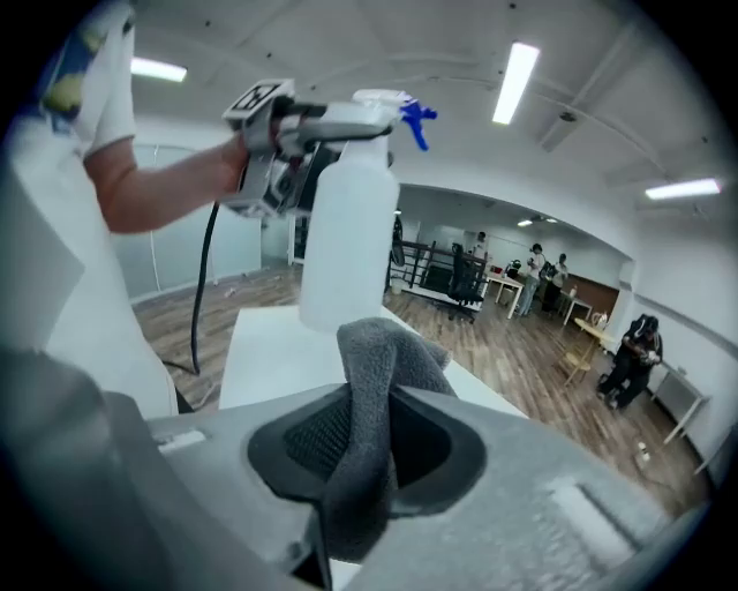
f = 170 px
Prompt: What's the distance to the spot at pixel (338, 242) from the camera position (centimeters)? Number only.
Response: 13.7

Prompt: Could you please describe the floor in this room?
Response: The floor has a wood-plank look.

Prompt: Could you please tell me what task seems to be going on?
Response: Possibly cleaning or wiping a surface

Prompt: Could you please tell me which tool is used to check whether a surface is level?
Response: A spirit level

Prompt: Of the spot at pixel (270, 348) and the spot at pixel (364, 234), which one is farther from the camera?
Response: spot at pixel (270, 348)

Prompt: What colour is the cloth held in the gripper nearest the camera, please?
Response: Dark grey

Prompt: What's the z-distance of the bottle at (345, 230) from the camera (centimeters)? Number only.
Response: 13.5

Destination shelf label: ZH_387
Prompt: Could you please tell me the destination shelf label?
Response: ZH_387

